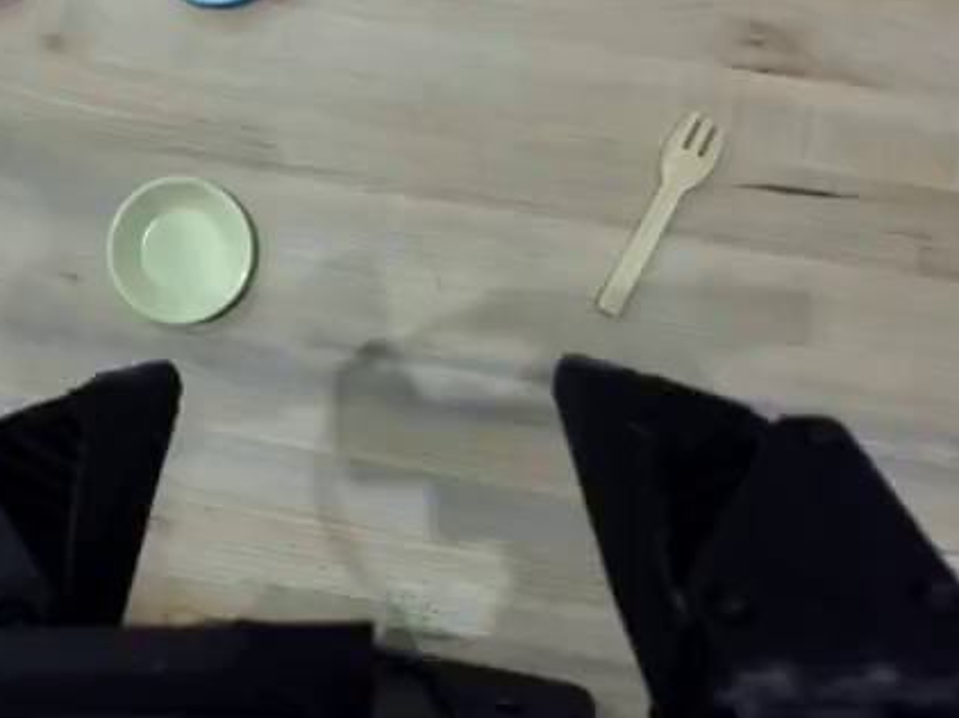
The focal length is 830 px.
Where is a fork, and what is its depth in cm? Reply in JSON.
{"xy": [696, 139], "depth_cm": 43.2}
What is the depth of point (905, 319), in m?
0.43
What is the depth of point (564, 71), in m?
0.44
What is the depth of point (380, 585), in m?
0.45
